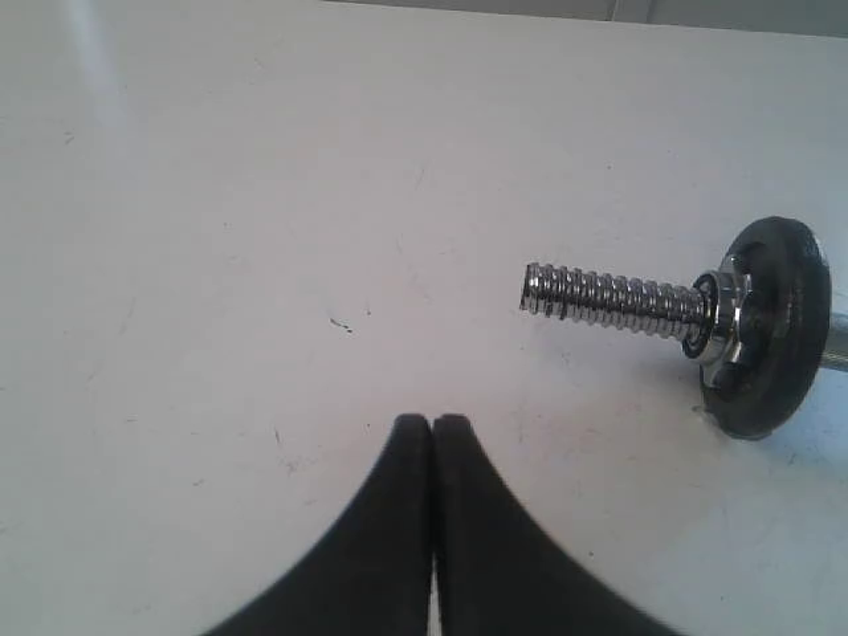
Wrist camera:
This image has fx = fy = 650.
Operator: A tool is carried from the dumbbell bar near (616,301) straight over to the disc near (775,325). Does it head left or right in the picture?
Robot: Right
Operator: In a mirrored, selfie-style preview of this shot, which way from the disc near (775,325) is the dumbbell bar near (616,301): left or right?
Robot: Right
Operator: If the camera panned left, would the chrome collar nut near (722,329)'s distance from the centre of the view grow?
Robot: Yes
